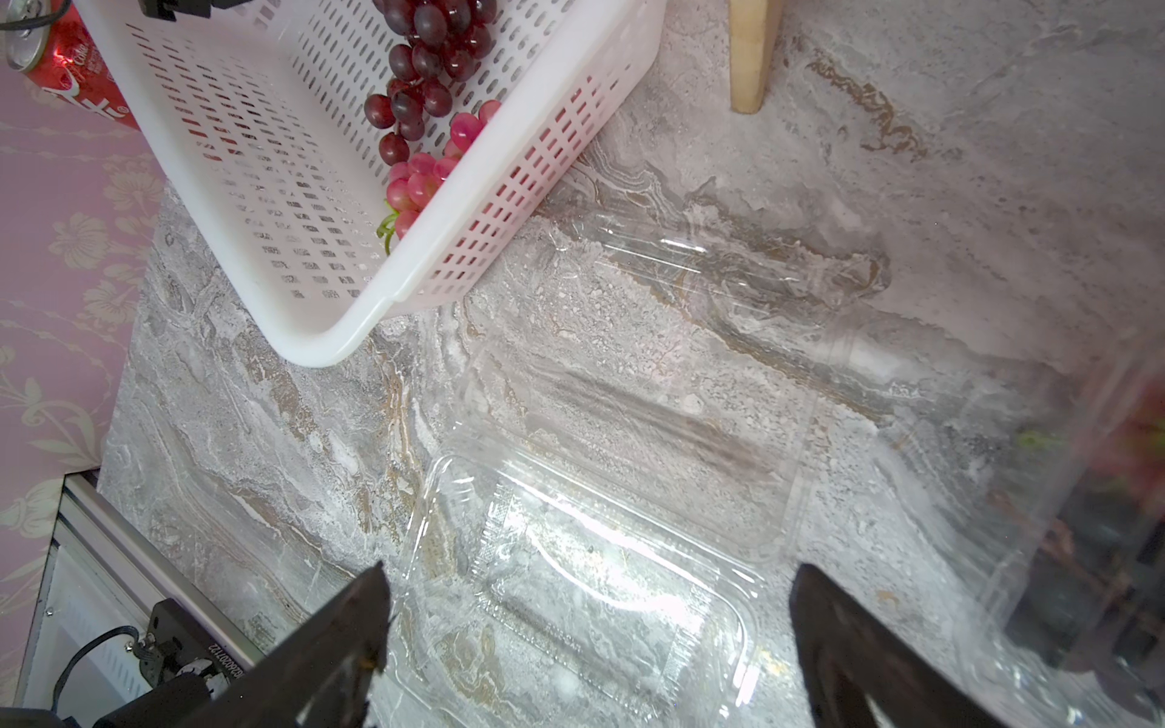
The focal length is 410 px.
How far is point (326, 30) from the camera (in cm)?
32.5
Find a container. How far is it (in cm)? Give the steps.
Position in the image: (612, 494)
Edges: (450, 438), (797, 526)
Span in the image = sqrt((797 - 450)^2 + (526 - 438)^2) = 358 px
Actual span: about 21.2 cm
Depth = focal length * actual span / span in the image = 410 * 21.2 / 358 = 24.3 cm
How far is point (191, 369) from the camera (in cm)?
38.0
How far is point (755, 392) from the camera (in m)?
0.214
